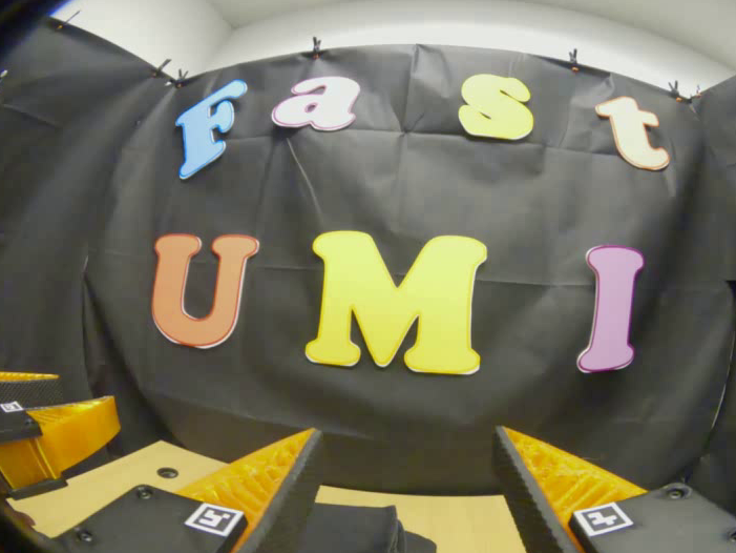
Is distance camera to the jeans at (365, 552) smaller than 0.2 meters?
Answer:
No
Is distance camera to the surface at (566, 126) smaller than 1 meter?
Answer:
Yes
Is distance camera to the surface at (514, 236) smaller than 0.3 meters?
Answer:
No
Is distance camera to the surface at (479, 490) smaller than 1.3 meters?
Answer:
Yes
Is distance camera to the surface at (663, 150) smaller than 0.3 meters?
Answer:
No
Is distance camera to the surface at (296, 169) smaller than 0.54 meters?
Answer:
No
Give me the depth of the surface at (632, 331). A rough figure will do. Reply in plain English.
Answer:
The depth is 0.58 meters.
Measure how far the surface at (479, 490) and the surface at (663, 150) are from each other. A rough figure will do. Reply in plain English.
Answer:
1.16 meters
